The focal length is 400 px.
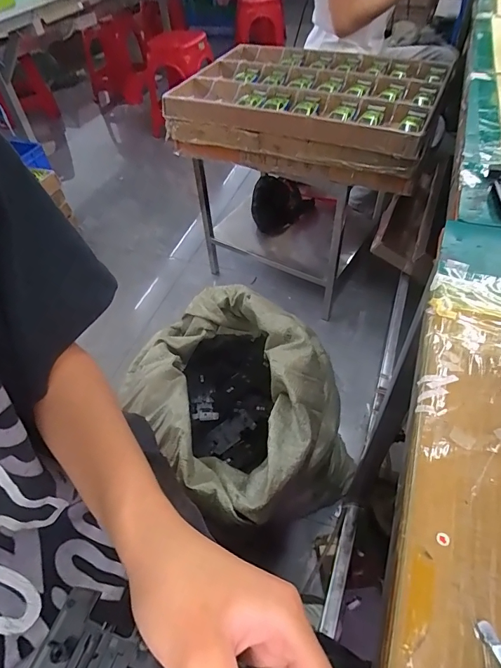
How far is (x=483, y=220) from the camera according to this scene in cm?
36.4

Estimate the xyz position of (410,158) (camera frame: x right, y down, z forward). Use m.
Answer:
(0.335, -0.368, 0.839)

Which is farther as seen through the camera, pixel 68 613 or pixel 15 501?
pixel 15 501

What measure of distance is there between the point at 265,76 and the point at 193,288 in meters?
0.703

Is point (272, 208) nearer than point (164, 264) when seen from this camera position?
Yes

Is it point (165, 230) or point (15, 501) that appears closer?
point (15, 501)

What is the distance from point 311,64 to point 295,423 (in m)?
1.011

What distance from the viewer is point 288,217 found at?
57.13 inches

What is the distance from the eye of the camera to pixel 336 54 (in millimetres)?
1108

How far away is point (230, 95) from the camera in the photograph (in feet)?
3.325

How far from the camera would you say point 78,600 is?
0.187m

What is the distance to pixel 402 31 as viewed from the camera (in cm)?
145.7

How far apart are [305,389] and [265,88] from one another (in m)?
0.799

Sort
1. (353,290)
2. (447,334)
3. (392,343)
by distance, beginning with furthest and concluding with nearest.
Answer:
(353,290) → (392,343) → (447,334)

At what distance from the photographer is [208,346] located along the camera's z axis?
86.2 cm

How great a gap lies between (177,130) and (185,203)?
2.650 feet

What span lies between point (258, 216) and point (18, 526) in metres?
1.282

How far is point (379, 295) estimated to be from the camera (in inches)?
52.52

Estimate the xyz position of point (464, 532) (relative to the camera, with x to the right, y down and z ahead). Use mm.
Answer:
(108, 101, 202)

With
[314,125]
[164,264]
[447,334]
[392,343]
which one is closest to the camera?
[447,334]

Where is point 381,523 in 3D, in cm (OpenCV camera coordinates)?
(20.0, 29.0, 61.0)

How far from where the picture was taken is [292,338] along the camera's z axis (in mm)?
638

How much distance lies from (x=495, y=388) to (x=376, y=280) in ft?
3.625
